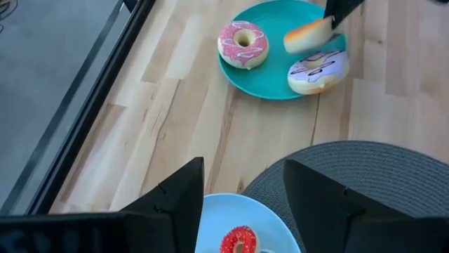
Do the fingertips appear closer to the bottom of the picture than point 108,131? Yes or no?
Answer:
yes
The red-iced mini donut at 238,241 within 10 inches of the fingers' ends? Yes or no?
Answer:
yes
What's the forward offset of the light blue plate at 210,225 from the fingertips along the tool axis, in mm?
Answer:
135 millimeters
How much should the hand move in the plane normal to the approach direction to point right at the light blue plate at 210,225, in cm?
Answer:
3.2 centimeters left, then 16.0 centimeters down
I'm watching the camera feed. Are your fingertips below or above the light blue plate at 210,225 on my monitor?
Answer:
above
